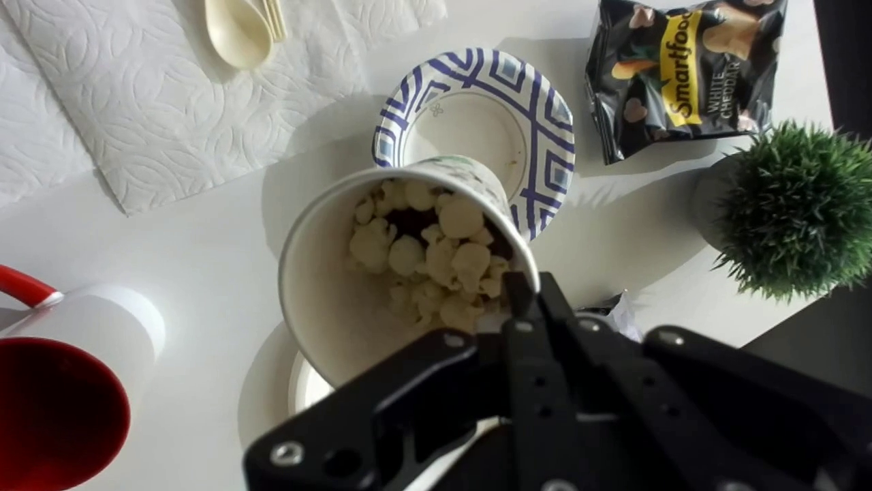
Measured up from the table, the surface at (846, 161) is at 11 centimeters.
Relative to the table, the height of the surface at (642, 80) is 2 centimeters.
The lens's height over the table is 37 centimeters.
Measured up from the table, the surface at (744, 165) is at 7 centimeters.
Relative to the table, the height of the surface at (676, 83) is 3 centimeters.
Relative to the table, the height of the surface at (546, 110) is 3 centimeters.
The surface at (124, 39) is 0 centimeters above the table.
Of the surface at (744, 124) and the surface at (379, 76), the surface at (379, 76) is lower.
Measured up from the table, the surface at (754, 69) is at 4 centimeters.
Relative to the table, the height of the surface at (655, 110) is 3 centimeters.
